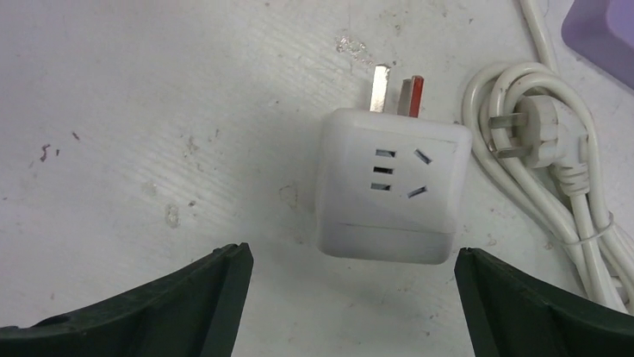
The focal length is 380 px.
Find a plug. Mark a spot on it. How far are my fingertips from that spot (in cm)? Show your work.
Where the fingertips would meet: at (352, 252), depth: about 14.9 cm
Plug: at (391, 172), depth: about 14.0 cm
Forward = object depth - fingertip depth = 14.0 - 14.9 = -0.9 cm
Right of the fingertips: about 1.5 cm
Down from the fingertips: about -3.1 cm
Total distance = sqrt(forward^2 + right^2 + down^2) = sqrt((-0.9)^2 + 1.5^2 + (-3.1)^2) = 3.6 cm
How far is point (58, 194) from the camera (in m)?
0.177
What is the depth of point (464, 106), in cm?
19.4
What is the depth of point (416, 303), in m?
0.217
